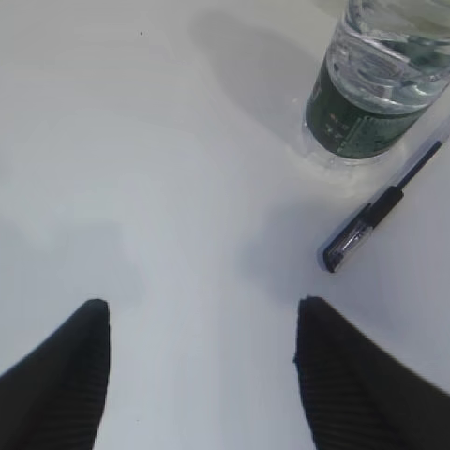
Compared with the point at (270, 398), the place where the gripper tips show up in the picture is higher.
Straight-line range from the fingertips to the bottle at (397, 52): 14.5 cm.
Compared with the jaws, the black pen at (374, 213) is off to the right.
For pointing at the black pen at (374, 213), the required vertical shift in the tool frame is down.
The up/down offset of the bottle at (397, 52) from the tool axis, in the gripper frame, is 6.5 cm up.
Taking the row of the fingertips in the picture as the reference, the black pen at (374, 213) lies above it.
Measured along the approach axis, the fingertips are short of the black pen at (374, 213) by 16.9 cm.
